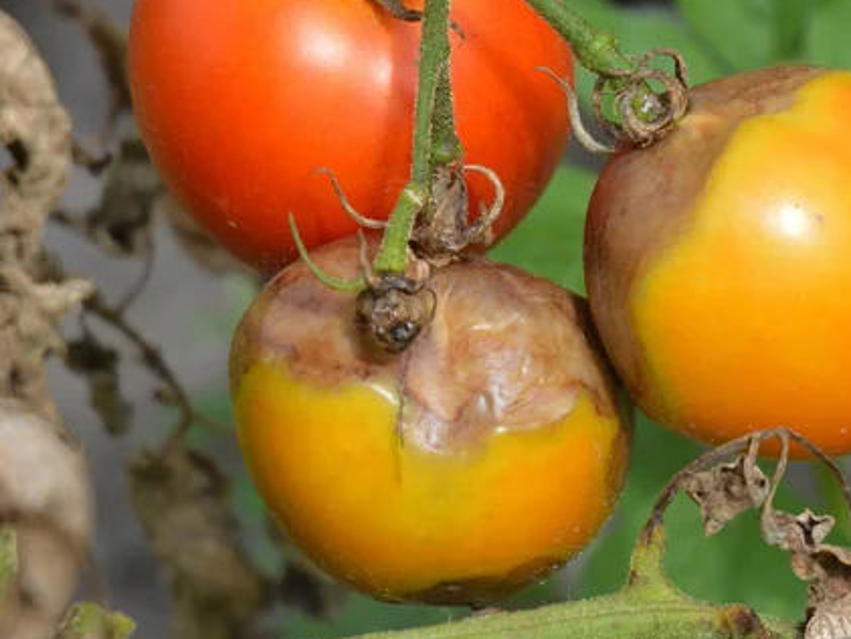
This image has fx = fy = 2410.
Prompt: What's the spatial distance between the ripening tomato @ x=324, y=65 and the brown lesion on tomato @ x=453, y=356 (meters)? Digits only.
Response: 0.046

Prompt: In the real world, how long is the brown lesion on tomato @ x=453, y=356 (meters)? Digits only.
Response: 0.050

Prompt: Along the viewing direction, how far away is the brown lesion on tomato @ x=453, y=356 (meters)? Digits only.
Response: 0.319

